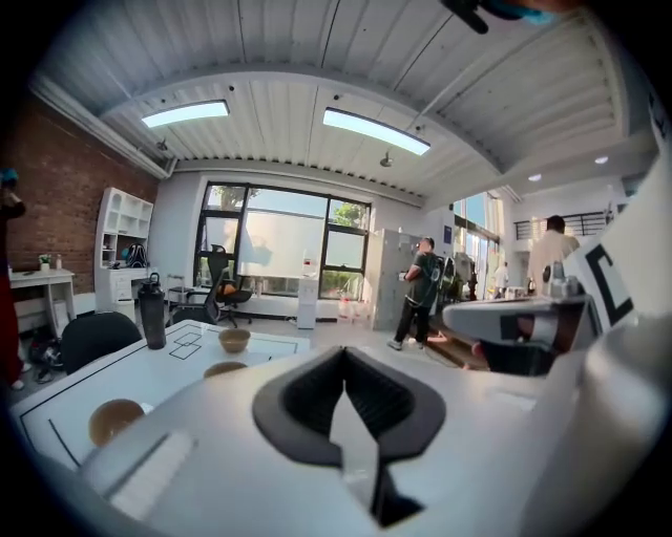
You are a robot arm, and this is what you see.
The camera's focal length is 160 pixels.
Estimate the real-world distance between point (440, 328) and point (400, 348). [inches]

I get 34.4 in.

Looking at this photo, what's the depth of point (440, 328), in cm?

It's roughly 233.5 cm from the lens.

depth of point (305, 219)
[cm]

Approximately 305.0 cm.

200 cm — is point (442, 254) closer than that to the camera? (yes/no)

no

